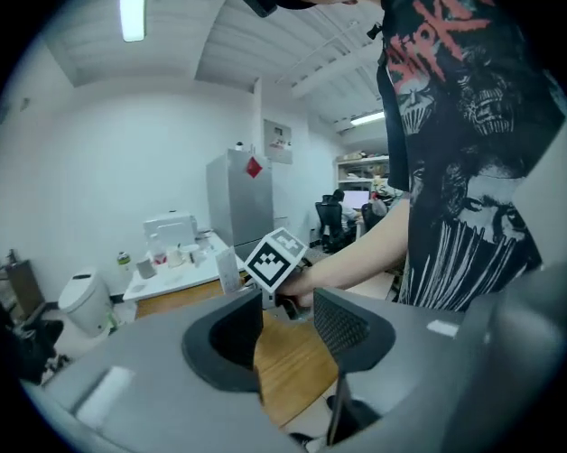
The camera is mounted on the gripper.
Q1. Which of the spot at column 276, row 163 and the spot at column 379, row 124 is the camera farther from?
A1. Between the spot at column 276, row 163 and the spot at column 379, row 124, the greater distance from the camera belongs to the spot at column 379, row 124.

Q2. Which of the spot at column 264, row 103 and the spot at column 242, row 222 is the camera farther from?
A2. Between the spot at column 264, row 103 and the spot at column 242, row 222, the greater distance from the camera belongs to the spot at column 264, row 103.

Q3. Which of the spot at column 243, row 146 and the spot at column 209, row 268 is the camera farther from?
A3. Between the spot at column 243, row 146 and the spot at column 209, row 268, the greater distance from the camera belongs to the spot at column 243, row 146.

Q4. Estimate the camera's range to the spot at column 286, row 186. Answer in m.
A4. The camera sees the spot at column 286, row 186 at a depth of 2.02 m.

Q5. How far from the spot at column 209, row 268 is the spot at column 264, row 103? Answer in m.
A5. In the real scene, the spot at column 264, row 103 and the spot at column 209, row 268 are separated by 2.18 m, point to point.

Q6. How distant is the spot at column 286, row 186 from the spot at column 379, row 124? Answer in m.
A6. A string stretched from the spot at column 379, row 124 to the spot at column 286, row 186 would measure 2.94 m.

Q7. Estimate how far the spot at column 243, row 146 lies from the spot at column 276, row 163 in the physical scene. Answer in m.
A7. The vector from the spot at column 276, row 163 to the spot at column 243, row 146 has a length of 0.52 m.

